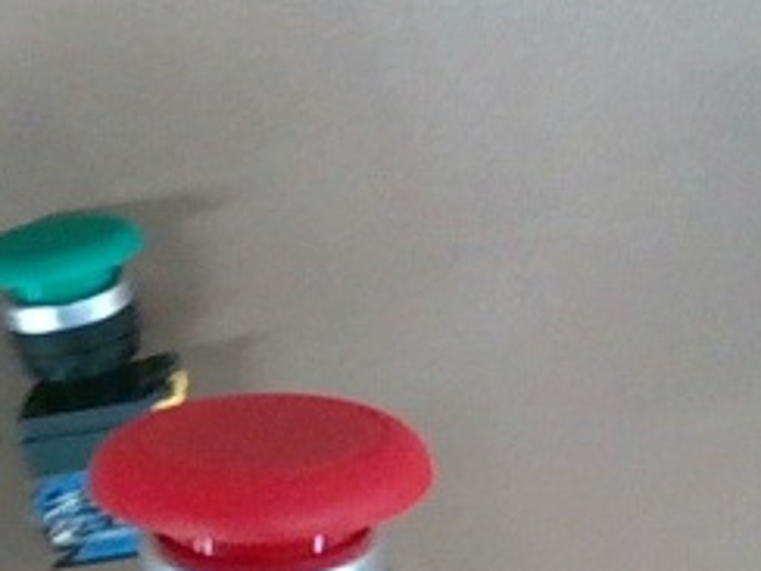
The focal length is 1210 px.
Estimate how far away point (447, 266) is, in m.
0.300
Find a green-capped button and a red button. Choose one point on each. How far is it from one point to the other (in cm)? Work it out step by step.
Green-capped button: at (54, 260), depth: about 26.1 cm
Red button: at (257, 482), depth: about 13.7 cm
Difference in the image plane: about 6.8 cm
Depth difference = 26.1 - 13.7 = 12.4 cm
Straight-line distance = sqrt(difference in the image plane^2 + depth difference^2) = sqrt(6.8^2 + 12.4^2) = 14.1 cm
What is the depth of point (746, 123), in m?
0.292
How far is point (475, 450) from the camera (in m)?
0.319
